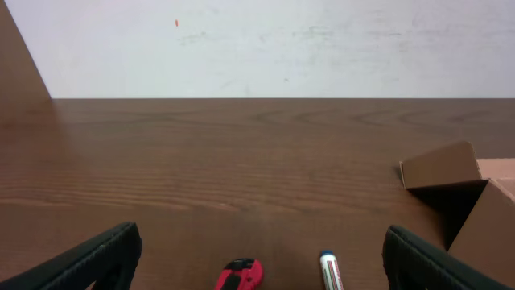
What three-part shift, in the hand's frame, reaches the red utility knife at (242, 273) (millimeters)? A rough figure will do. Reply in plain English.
That's 16 mm left, 142 mm down and 95 mm forward.
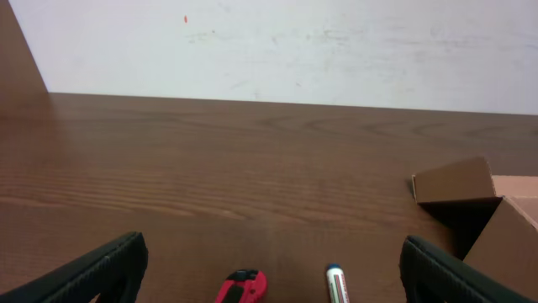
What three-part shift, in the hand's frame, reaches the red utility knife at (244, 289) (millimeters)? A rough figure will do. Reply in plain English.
That's 23 mm left, 141 mm down and 91 mm forward.
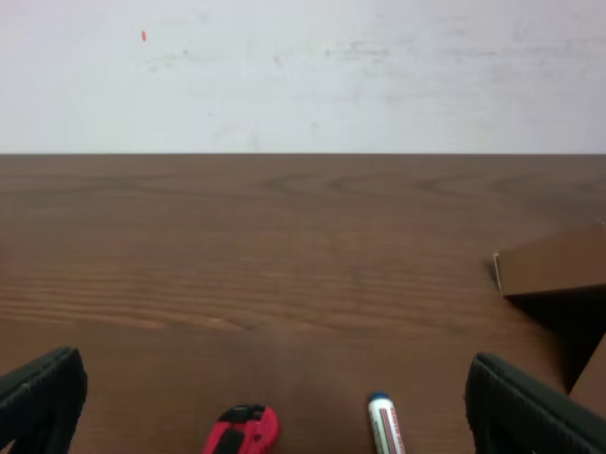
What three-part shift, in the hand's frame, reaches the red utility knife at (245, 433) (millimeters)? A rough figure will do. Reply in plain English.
That's 15 mm left, 143 mm down and 92 mm forward.
